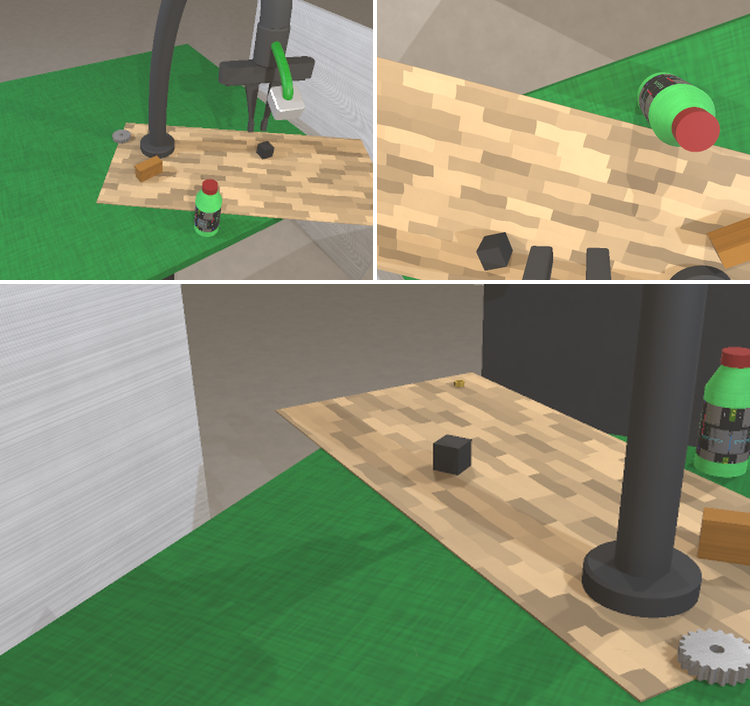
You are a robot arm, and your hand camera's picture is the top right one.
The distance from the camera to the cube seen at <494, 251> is 379 mm.
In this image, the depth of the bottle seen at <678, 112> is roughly 223 mm.
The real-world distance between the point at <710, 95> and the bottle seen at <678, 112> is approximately 126 mm.
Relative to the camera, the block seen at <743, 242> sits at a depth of 338 mm.
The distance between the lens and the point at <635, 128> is 341 mm.
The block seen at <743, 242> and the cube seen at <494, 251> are 291 mm apart.
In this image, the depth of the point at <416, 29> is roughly 1108 mm.
